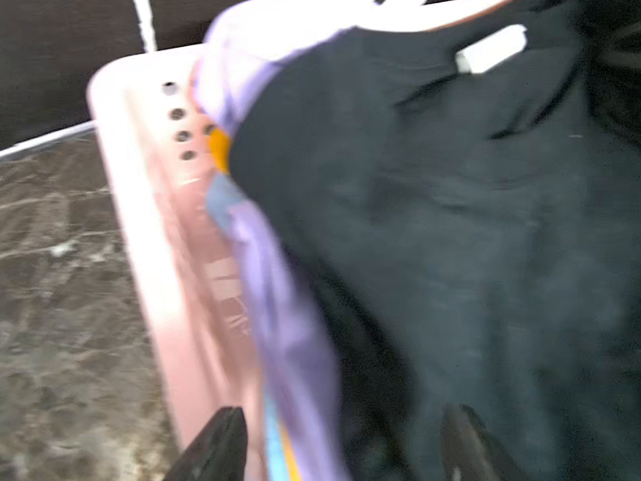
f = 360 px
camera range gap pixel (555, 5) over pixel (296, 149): 48 millimeters
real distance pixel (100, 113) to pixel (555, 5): 242 millimeters
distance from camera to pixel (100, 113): 146 millimeters
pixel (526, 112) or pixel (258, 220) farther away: pixel (526, 112)
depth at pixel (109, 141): 142 millimeters
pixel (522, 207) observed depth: 165 millimeters
